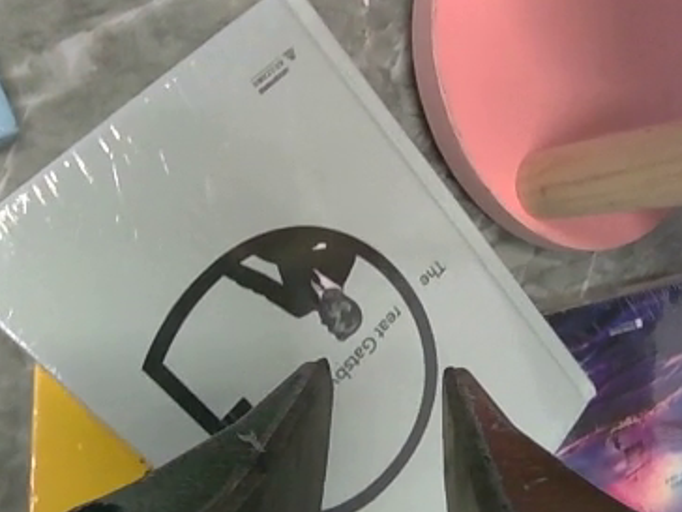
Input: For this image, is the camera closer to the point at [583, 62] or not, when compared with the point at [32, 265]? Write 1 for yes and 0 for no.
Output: 0
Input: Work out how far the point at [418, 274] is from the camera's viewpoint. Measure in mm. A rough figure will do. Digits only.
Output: 284
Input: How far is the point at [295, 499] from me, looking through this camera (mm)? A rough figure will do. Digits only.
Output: 103
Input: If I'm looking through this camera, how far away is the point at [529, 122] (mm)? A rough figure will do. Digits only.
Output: 320
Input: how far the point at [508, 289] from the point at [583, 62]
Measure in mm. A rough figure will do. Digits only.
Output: 118
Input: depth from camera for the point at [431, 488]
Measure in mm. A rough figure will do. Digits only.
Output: 281
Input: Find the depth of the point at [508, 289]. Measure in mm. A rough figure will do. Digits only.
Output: 304
